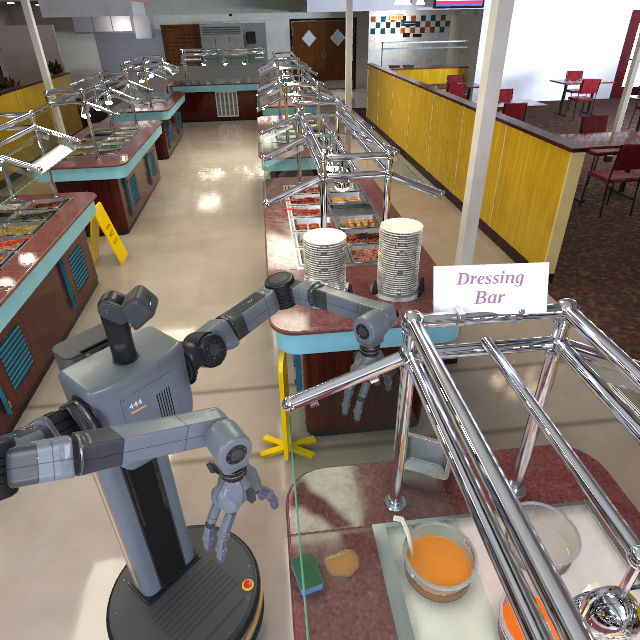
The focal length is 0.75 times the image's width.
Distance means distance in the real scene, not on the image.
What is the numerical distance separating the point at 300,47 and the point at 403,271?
15.96m

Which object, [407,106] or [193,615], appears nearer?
[193,615]

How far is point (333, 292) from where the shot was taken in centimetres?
154.4

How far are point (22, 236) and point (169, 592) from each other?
280.9 cm

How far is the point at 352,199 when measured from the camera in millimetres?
4205

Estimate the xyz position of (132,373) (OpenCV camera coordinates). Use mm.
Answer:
(-477, 136, 1245)

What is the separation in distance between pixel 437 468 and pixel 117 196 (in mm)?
5133

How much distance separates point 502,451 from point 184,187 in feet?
22.18

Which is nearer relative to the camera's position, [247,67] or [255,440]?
[255,440]

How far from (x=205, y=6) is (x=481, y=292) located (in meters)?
15.02

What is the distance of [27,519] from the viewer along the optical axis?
2524mm

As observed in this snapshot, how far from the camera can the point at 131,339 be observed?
1268 millimetres

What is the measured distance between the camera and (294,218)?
3.75m

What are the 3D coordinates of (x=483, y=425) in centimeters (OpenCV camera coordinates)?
(101.5, 65.5, 303.9)

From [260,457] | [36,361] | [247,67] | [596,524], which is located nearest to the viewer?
[596,524]

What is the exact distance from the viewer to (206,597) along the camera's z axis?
1.91m

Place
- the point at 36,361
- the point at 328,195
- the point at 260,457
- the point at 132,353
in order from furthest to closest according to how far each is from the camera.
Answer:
the point at 328,195
the point at 36,361
the point at 260,457
the point at 132,353

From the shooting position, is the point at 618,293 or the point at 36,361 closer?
the point at 36,361

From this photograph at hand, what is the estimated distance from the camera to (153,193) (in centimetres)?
719.4

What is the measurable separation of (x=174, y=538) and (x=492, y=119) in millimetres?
2594

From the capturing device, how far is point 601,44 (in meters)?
13.30

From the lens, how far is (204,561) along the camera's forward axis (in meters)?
2.04

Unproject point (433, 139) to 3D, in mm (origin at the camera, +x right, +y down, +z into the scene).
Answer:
(1673, -2661, 7214)
